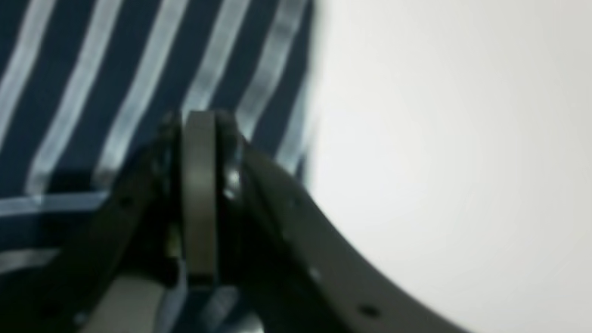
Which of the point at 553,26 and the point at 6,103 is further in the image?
the point at 553,26

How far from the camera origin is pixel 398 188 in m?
0.237

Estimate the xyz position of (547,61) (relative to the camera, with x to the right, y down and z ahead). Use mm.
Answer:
(141, -60, 258)

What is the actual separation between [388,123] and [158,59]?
0.123m

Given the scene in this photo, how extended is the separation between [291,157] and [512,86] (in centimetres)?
13.4

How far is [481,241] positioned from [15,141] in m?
0.255

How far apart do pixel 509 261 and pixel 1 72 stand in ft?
0.958

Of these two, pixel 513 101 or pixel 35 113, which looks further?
pixel 513 101

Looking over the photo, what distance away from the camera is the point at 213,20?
194mm

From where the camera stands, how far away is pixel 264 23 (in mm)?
202

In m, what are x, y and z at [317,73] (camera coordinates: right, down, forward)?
(0.010, -0.047, 0.214)

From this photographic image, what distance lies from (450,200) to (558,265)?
90 mm

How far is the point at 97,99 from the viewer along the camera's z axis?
0.182 m

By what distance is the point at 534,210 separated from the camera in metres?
0.268

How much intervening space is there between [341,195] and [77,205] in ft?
0.440

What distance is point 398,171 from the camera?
0.774 ft

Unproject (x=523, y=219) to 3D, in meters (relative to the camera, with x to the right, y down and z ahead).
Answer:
(0.132, 0.031, 0.266)

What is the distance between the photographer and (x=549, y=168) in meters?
0.267

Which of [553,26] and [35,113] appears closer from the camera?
[35,113]

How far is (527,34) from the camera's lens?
9.90 inches

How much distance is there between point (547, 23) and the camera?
255mm
